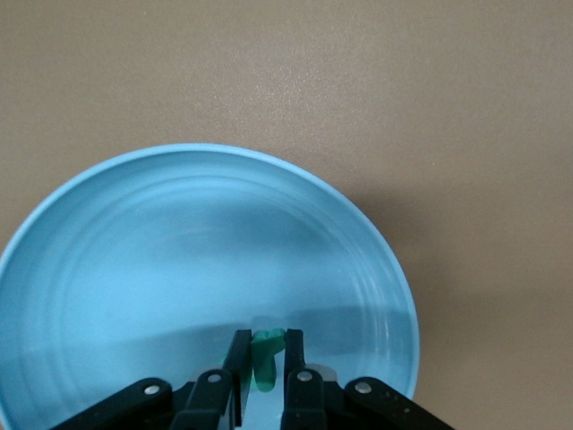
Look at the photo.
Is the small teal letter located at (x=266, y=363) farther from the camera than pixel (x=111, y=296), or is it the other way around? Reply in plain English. My answer is pixel (x=111, y=296).
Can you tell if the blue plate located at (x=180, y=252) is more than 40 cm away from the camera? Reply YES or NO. NO
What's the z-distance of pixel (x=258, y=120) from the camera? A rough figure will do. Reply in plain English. 17 cm from the camera.
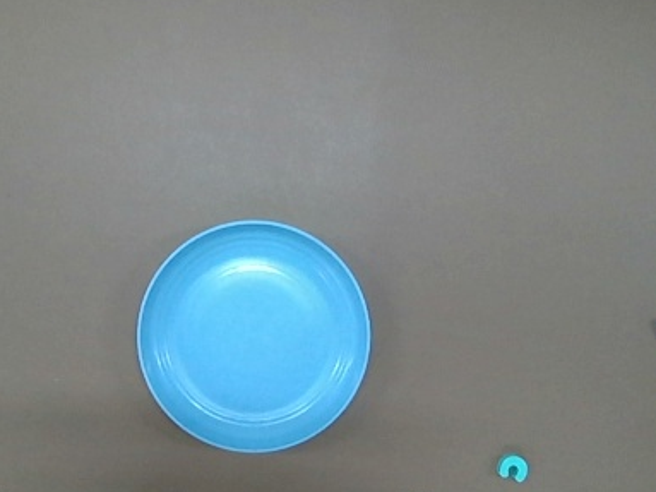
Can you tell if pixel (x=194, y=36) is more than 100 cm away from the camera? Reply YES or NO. NO
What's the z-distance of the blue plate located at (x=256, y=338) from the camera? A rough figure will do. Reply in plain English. 58 cm from the camera.
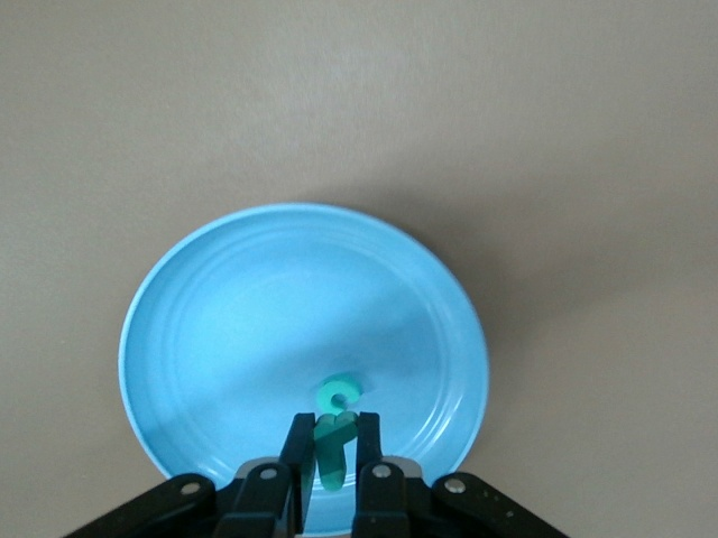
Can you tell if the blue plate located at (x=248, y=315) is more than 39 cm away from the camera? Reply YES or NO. NO
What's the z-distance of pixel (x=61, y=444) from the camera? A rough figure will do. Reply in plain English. 27 cm from the camera.
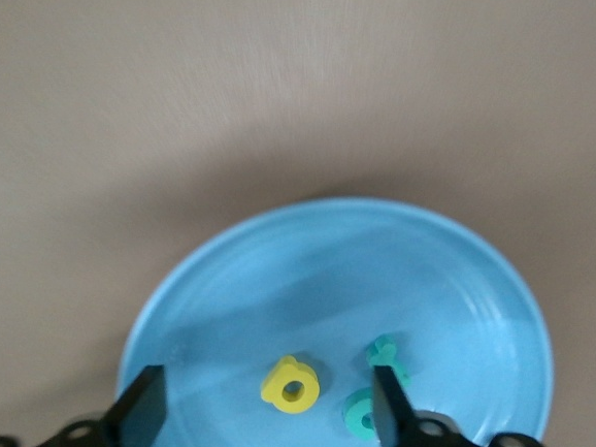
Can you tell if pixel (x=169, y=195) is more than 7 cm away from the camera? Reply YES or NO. YES
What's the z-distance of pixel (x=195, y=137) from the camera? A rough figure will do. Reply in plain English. 17 cm from the camera.
